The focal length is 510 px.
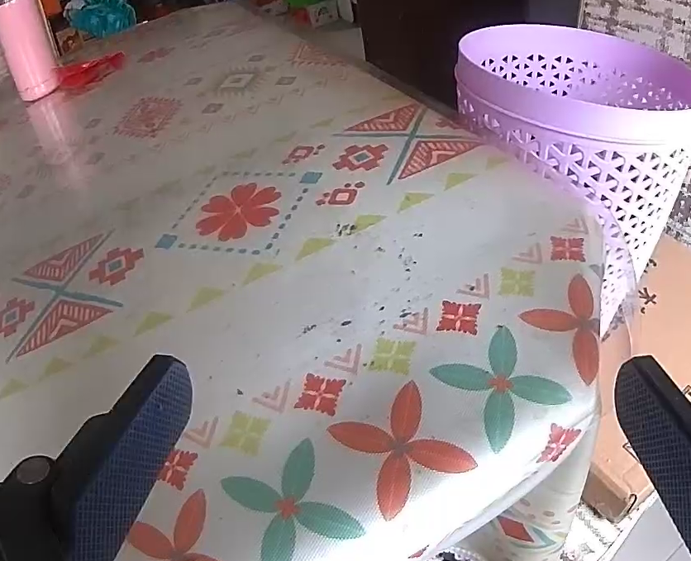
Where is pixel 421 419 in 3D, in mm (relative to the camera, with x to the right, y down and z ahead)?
(28, 53, 187)

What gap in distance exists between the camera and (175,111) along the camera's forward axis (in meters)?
0.43

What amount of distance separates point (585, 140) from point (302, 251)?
183 millimetres

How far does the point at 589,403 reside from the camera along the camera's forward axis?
0.18 meters

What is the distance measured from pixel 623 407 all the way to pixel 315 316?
0.15 m

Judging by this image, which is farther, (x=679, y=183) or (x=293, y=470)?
(x=679, y=183)

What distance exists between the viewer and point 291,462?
18.3cm

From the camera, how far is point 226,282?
0.26 metres

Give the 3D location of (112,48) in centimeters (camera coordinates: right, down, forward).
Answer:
(-37.5, -34.4, 67.4)

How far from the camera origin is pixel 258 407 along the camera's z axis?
0.20m

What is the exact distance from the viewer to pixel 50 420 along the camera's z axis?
8.30 inches

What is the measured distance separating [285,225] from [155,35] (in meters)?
0.57

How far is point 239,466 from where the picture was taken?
185mm

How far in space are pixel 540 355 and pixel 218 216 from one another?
0.660 ft

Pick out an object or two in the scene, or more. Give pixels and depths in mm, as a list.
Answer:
- bottle (24, 44): 513 mm

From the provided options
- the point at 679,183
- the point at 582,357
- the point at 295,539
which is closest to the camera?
the point at 295,539

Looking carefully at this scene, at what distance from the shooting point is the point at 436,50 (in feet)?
5.35

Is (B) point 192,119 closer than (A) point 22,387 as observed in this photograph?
No
